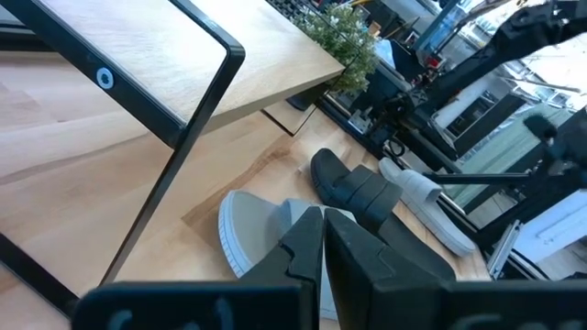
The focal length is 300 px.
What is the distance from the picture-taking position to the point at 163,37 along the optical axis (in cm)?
13.9

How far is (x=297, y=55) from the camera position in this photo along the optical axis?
30.9 centimetres

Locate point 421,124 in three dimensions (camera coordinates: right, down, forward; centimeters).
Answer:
(29.6, -10.3, 69.9)

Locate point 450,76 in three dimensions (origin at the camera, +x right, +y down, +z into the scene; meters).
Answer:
(0.329, -0.194, 0.627)

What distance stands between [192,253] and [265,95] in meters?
0.15

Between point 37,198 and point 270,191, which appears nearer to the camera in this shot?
point 37,198

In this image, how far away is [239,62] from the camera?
0.314 feet

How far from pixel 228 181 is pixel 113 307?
30.7 centimetres

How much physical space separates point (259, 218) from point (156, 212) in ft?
0.30

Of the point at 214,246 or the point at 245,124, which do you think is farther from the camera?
the point at 245,124

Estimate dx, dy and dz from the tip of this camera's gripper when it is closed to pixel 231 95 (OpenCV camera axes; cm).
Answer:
(-4.2, -5.5, 3.6)

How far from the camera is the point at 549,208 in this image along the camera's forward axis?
638 millimetres

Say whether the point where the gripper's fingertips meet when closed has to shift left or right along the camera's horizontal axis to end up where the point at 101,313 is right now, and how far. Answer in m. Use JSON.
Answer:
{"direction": "left", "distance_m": 0.033}

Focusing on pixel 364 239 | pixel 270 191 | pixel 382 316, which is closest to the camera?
pixel 382 316

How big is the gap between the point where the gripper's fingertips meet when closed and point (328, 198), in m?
0.30

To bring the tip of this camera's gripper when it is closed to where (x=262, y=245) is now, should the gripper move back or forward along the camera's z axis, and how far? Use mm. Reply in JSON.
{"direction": "forward", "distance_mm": 156}

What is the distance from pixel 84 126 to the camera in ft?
0.87

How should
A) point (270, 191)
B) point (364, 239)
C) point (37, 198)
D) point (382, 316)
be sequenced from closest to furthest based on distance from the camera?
point (382, 316)
point (364, 239)
point (37, 198)
point (270, 191)

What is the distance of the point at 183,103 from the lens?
0.364 feet

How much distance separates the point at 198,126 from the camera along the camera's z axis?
0.10 meters

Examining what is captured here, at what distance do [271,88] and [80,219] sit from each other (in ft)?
0.55

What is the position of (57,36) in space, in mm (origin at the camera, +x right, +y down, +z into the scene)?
(-85, -47, 105)

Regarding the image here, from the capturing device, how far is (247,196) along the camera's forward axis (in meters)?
0.29

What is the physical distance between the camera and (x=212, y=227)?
0.910 ft

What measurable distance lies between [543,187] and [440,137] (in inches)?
14.00

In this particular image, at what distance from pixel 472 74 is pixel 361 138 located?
26.6 cm

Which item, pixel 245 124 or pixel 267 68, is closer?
pixel 267 68
